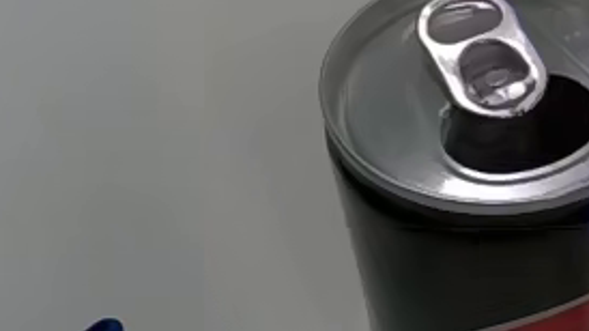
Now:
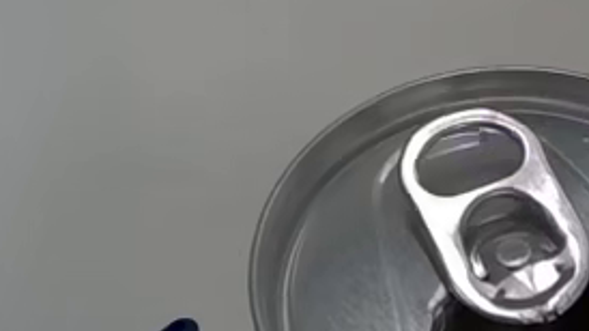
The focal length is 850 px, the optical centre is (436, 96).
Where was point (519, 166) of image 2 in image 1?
[498, 24]
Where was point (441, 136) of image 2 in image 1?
[445, 7]
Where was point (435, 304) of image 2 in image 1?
[443, 112]
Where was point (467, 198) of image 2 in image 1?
[463, 44]
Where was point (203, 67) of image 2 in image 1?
[243, 11]
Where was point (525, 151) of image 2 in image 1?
[502, 15]
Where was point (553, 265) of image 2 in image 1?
[522, 84]
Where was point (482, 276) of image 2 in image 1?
[474, 93]
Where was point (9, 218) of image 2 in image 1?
[92, 138]
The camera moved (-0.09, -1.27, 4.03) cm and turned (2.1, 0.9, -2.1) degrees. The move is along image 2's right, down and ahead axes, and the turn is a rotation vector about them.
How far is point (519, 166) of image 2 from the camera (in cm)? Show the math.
Same point in image 1: (498, 24)
Lens distortion: small
Without the rotation = (498, 24) rotated by (-2.1, -0.9, 2.1) degrees = (486, 57)
Parallax in y = 57 - 166 = -109 px
Pixels from centre = 57 - 96 = -39 px
Depth = (focal length * move down - pixels from centre * move ahead) / parallax = (850 * (-1.27) - (-39) * 4.03) / (-109) = (-1079.5 - (-157.17)) / (-109) = -922.33 / (-109) = 8.5 cm
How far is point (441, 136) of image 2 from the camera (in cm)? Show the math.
Same point in image 1: (445, 7)
Lens distortion: small
Without the rotation = (445, 7) rotated by (-2.1, -0.9, 2.1) degrees = (434, 39)
Parallax in y = 39 - 136 = -97 px
Pixels from centre = 39 - 96 = -57 px
Depth = (focal length * move down - pixels from centre * move ahead) / parallax = (850 * (-1.27) - (-57) * 4.03) / (-97) = (-1079.5 - (-229.71)) / (-97) = -849.79 / (-97) = 8.8 cm
